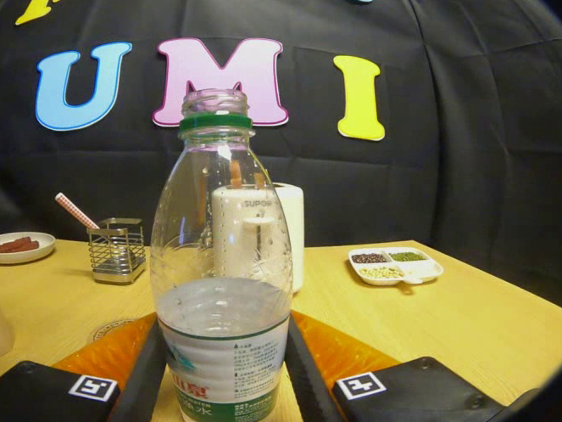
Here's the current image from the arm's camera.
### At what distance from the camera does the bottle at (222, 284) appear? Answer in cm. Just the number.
10.2

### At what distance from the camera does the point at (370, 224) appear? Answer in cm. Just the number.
75.2

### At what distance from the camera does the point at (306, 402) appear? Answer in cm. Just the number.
8.0

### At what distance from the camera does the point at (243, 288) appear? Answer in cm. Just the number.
10.4

